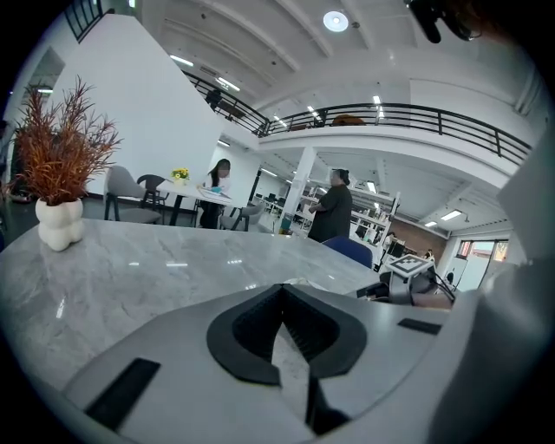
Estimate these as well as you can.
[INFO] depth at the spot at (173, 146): 177.8 cm
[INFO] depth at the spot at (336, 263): 56.0 cm
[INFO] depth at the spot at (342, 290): 33.5 cm
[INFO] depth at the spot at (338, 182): 157.9 cm
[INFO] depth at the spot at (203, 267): 24.9 cm
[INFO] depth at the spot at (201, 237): 37.2 cm
